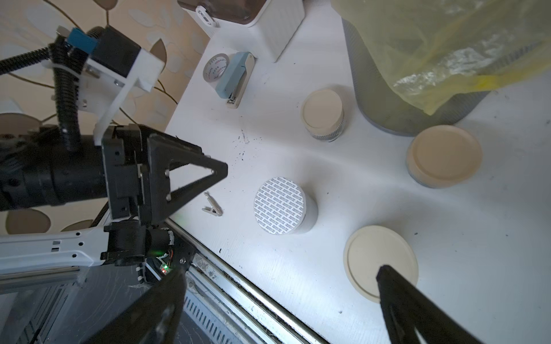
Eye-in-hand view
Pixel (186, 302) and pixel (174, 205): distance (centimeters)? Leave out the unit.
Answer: 37.2
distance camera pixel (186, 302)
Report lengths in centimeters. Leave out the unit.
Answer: 44.3
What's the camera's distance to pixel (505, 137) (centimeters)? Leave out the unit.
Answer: 30.9
